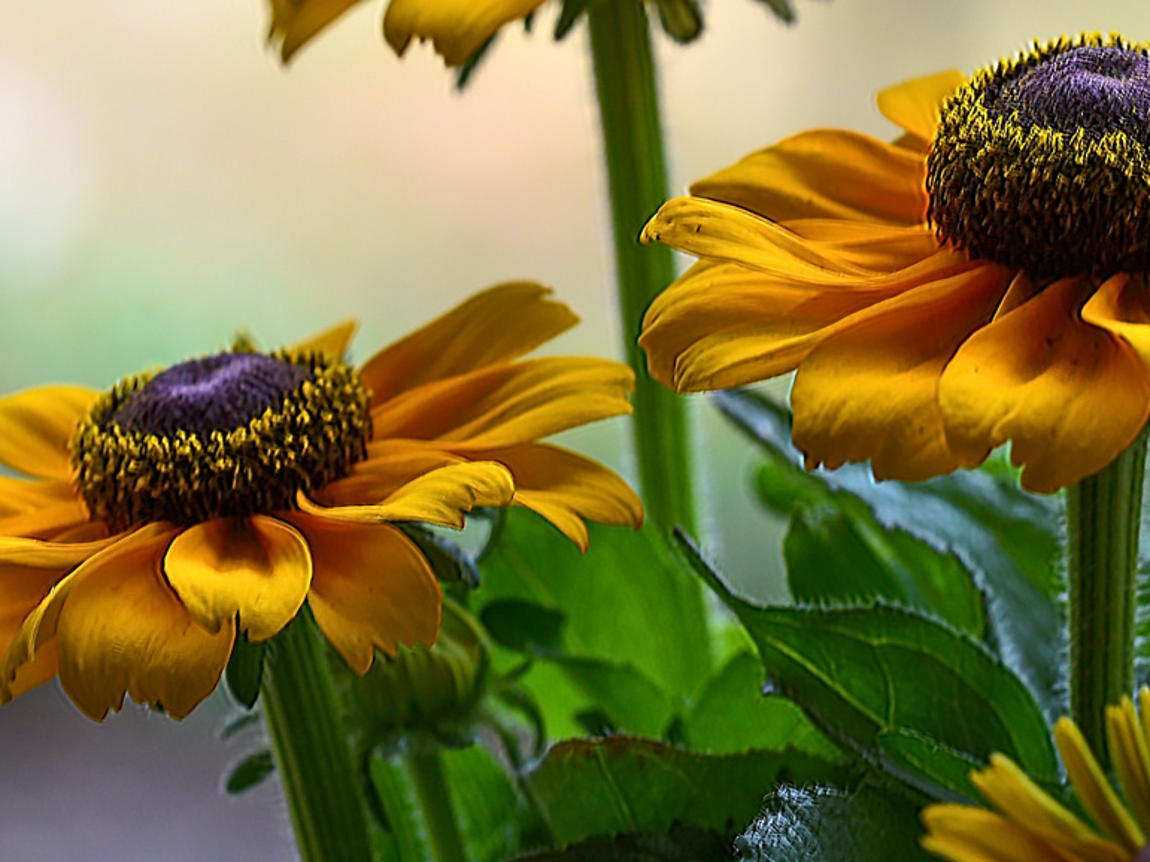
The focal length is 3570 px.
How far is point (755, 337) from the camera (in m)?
0.30
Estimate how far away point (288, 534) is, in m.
0.31
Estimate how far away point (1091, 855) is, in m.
0.27
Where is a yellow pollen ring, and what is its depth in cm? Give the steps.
Pixel: (224, 455)
Edge pixels: (79, 486), (372, 418)
Apparent size = √((372 - 79)² + (486 - 418)²) = 301 px
True size ≈ 2.7 cm
Distance = focal length × true size / apparent size = 3570 × 2.7 / 301 = 32.0 cm
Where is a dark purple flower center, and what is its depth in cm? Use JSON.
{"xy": [1103, 163], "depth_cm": 29.9}
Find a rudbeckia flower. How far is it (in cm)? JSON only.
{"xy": [1091, 276], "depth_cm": 30.1}
